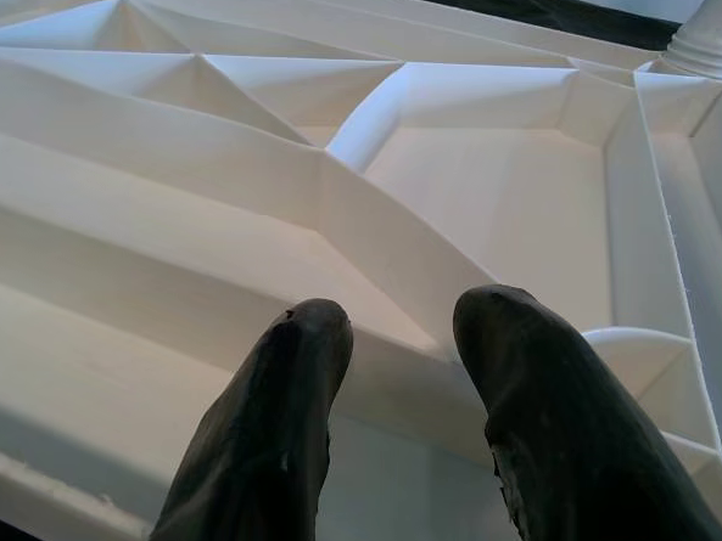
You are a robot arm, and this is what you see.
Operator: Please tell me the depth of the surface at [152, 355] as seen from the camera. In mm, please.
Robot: around 133mm
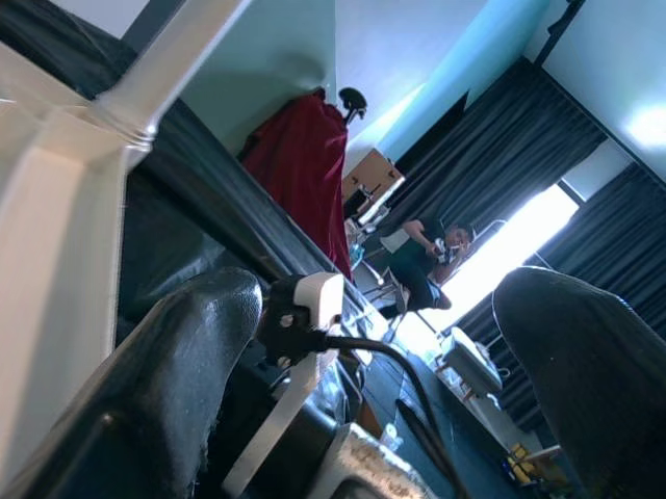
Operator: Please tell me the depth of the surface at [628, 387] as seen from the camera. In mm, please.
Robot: around 65mm
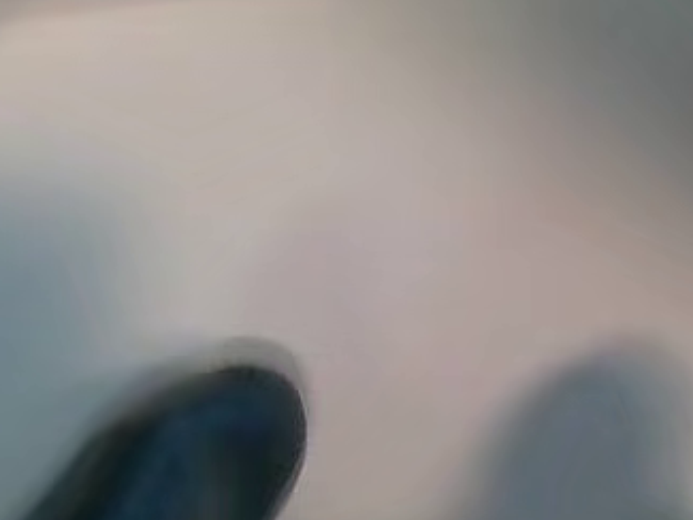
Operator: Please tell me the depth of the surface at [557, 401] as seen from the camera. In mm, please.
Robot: around 122mm
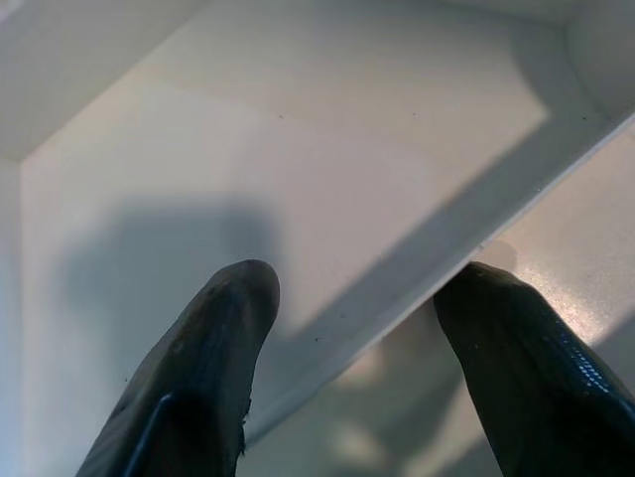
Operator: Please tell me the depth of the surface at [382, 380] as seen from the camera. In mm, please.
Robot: around 105mm
